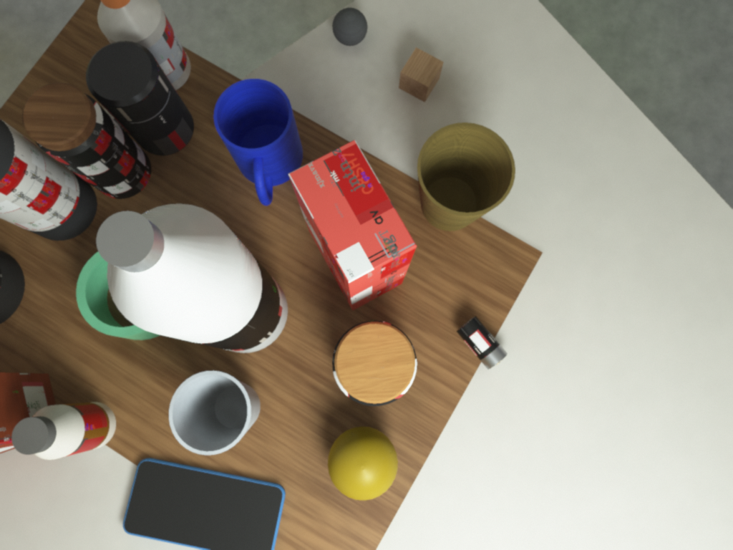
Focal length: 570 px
1. Checking: how far is the can at (x=139, y=97) from my camera right now, in inches? Return JSON.
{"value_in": 20.4}
2. What is the depth value of the cup at (x=212, y=412), in inches? Return JSON.
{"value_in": 22.6}
3. How far away from the viewer does the mug at (x=257, y=127) sit, in inches? Return JSON.
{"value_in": 25.1}
4. For this image, determine the depth of the point at (x=147, y=144). Answer in inches. Return JSON.
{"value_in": 23.6}
5. If I'm looking through this camera, how far away is the cube at (x=420, y=74), in inches? Return JSON.
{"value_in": 24.3}
